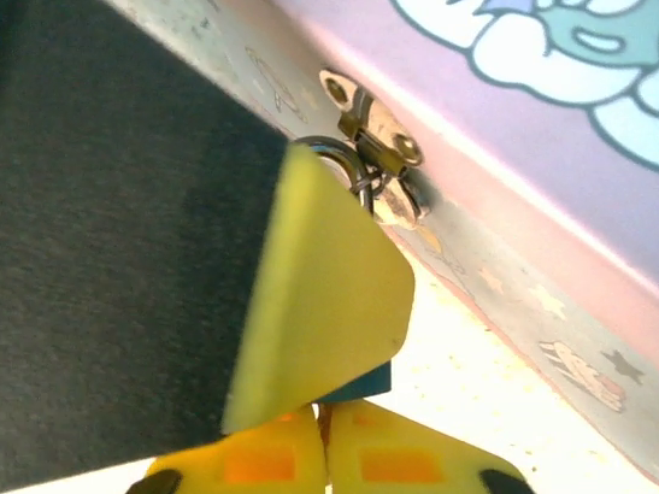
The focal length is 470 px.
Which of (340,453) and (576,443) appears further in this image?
(576,443)

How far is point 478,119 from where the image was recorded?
0.206 feet

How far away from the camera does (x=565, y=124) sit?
6.1 centimetres

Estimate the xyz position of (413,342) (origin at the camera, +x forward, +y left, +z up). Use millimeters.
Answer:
(170, -30, -34)

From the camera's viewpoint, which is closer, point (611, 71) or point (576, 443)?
point (611, 71)

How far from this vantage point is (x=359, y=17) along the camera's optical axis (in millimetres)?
73

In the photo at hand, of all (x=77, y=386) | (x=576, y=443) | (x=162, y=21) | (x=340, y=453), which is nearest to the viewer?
(x=77, y=386)

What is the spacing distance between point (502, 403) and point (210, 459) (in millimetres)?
122

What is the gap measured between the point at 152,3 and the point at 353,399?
0.211m

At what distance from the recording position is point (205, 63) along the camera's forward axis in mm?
203

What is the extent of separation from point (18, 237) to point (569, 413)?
163 mm

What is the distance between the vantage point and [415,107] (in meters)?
0.067

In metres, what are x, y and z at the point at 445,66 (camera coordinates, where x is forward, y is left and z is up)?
(0.067, -0.017, 0.026)

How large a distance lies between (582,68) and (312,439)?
0.214ft

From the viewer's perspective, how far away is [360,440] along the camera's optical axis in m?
0.072

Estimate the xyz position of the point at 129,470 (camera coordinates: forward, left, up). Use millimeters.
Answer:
(198, 85, -95)

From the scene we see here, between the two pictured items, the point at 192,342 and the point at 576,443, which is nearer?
the point at 192,342

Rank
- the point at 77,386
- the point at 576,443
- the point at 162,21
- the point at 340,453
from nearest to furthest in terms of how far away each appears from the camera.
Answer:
1. the point at 77,386
2. the point at 340,453
3. the point at 576,443
4. the point at 162,21

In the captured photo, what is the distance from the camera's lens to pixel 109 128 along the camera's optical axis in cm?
4.8

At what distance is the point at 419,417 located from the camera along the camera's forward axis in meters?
0.168

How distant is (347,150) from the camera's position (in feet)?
0.308

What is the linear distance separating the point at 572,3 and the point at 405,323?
53 mm
